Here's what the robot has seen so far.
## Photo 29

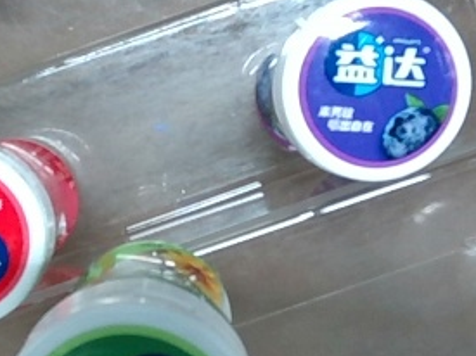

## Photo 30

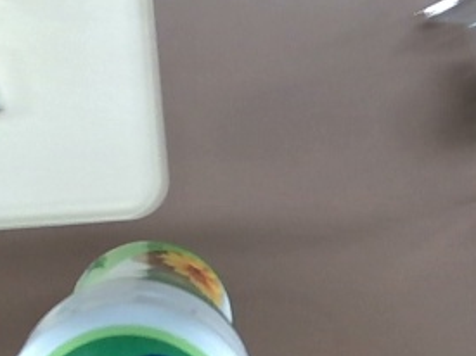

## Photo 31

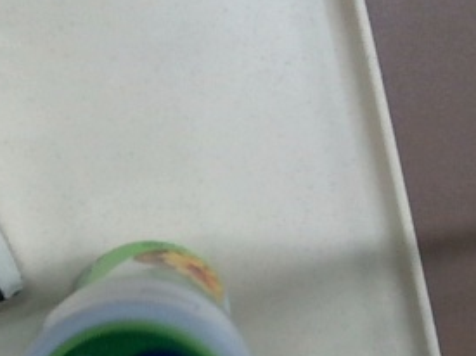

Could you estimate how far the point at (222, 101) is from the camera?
Roughly 22.4 cm.

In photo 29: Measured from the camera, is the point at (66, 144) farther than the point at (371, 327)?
Yes

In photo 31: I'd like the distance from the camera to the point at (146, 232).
About 22.5 cm from the camera.

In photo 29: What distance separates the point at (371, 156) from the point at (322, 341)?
Estimated: 7.7 cm.

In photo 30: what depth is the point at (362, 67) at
It's 54.9 cm away.

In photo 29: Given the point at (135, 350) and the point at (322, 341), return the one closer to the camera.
The point at (135, 350).

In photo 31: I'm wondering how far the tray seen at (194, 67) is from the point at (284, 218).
About 5.9 cm, straight-line.

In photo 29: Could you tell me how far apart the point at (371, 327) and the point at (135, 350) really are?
That's roughly 12.9 cm.

